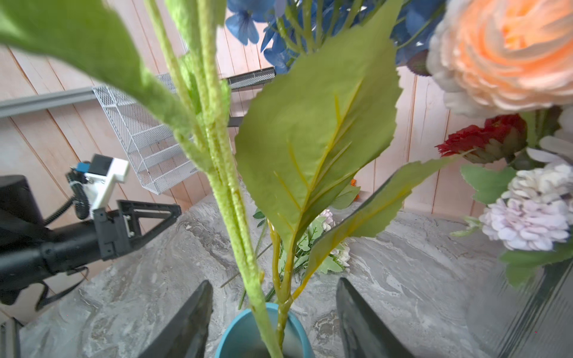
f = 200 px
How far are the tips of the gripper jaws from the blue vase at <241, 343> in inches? 4.6 inches
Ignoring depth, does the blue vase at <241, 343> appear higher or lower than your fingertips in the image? Lower
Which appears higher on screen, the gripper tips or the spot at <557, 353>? The gripper tips
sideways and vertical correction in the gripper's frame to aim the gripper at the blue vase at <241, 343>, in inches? Left: 1.0 inches, down: 4.4 inches
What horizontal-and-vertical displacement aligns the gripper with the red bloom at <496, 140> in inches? Right: 8.5 inches, up: 1.2 inches
